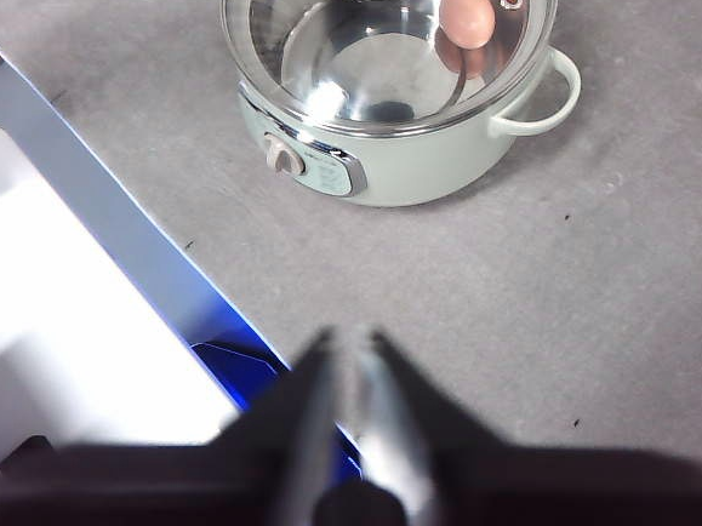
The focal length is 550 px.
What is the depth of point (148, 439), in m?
0.425
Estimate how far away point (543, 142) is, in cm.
49.2
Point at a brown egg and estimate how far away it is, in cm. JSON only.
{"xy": [451, 53], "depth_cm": 47.8}
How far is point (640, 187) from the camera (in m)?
0.469
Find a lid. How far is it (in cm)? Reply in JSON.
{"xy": [357, 66], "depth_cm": 50.9}
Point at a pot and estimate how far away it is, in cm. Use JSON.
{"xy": [364, 107], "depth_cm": 49.3}
